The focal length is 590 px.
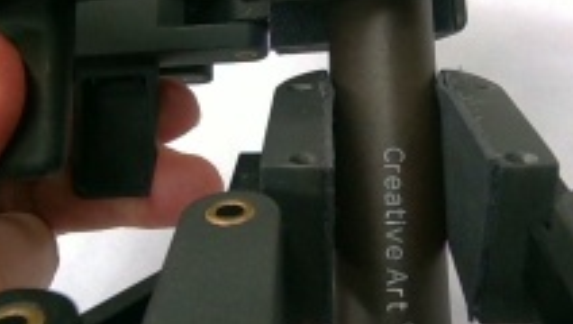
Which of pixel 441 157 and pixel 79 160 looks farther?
pixel 79 160

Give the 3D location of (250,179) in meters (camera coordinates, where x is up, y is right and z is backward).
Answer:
(-0.003, -0.005, -0.091)

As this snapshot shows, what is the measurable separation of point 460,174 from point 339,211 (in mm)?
19

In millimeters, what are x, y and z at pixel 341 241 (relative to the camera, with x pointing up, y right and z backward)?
(-12, 9, -89)

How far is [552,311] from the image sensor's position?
0.226ft

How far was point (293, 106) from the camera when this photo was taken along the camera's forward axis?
0.088 metres

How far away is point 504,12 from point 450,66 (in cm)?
3.0

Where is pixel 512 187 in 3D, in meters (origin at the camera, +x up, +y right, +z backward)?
(-0.003, 0.027, -0.069)

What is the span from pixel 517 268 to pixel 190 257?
42 mm

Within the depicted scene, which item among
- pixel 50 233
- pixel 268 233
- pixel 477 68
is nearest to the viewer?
pixel 268 233

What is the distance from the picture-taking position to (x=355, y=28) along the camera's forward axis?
0.093m

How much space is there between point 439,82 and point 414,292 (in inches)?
1.34

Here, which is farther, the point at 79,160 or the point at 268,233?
the point at 79,160

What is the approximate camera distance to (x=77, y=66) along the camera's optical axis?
138 millimetres

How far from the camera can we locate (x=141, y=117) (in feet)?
0.470

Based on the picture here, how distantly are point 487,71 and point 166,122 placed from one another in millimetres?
117

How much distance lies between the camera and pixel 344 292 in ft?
0.284

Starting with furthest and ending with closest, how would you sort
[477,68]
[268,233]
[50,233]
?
[477,68], [50,233], [268,233]

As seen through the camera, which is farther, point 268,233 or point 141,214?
point 141,214

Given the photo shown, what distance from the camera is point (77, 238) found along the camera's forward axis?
0.299 meters

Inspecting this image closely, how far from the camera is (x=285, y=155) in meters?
0.075

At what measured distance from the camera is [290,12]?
0.379ft
